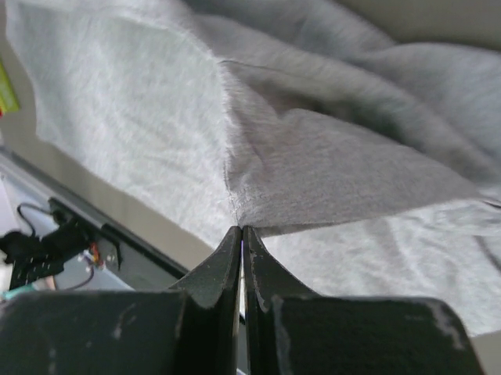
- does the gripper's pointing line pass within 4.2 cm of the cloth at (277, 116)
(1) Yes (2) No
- 1
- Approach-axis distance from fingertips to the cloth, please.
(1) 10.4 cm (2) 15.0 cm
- 1
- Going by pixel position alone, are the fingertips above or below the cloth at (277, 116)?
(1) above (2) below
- 2
